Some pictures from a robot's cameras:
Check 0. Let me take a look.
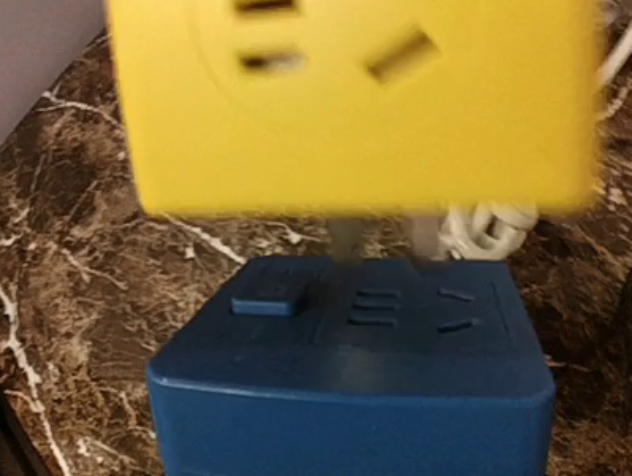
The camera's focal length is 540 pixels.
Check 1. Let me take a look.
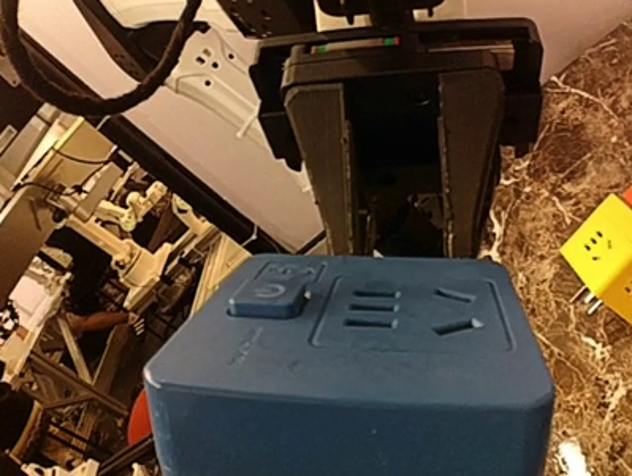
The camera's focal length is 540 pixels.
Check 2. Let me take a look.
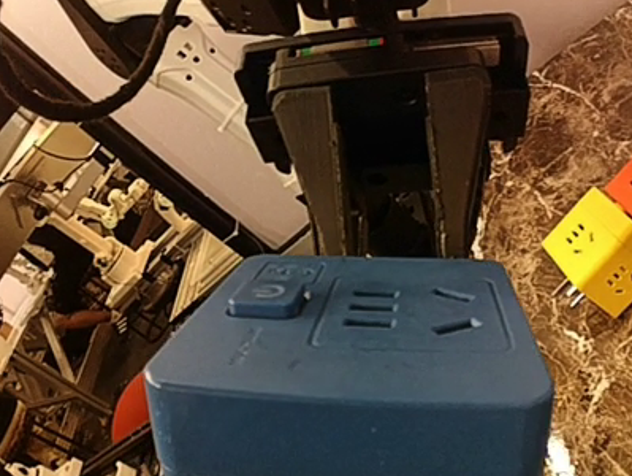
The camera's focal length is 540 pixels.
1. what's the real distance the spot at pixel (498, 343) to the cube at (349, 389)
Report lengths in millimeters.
I'd say 26 mm.
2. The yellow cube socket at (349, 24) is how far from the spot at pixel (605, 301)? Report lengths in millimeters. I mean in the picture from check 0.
About 232 mm apart.
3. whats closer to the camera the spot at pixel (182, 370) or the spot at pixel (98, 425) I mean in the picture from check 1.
The spot at pixel (182, 370), it seems.
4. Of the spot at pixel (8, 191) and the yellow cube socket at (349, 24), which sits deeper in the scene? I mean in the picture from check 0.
The more distant is the spot at pixel (8, 191).
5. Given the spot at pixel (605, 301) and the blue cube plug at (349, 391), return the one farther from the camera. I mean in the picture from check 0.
The spot at pixel (605, 301) is the more distant one.
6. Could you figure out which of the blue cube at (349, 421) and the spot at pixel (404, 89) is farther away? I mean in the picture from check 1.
I'd go with the spot at pixel (404, 89).
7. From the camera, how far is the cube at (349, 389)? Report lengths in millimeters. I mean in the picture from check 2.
Somewhere near 69 mm.
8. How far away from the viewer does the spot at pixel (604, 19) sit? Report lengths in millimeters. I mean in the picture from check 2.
Around 578 mm.
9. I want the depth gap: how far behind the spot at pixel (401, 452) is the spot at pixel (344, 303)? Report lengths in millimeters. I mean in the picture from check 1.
About 27 mm further away.
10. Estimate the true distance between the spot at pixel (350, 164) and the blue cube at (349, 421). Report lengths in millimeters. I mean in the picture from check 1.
Roughly 107 mm.
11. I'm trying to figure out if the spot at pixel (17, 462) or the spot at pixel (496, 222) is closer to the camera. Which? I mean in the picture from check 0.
It's the spot at pixel (496, 222).
